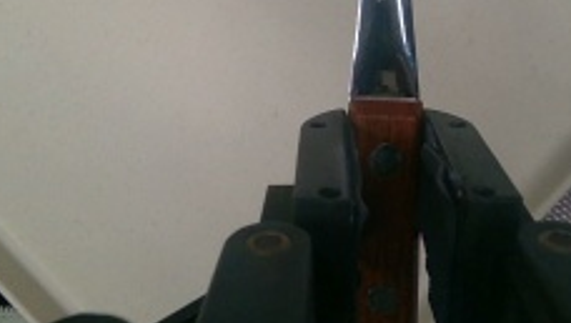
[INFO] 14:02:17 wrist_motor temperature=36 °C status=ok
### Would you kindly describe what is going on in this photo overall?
A dark gripper is holding a utensil by its reddish-brown, wood-like handle, which has dark rivets. A shiny metal part extends from the handle past the top of the view. Behind it is a broad off-white surface with raised or bordered edges near the lower corners.

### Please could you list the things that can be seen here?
I can see a dark two-jawed gripper, a utensil with a brown riveted handle and a shiny metal end, and an off-white surface.

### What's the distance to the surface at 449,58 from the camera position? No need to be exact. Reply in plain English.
Close to 17 cm.

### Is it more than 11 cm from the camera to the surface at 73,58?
yes

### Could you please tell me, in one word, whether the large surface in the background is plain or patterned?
Plain

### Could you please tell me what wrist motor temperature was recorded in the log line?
The recorded wrist motor temperature was 36 °C.

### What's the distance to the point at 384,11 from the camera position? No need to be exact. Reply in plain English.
That's 9 cm.

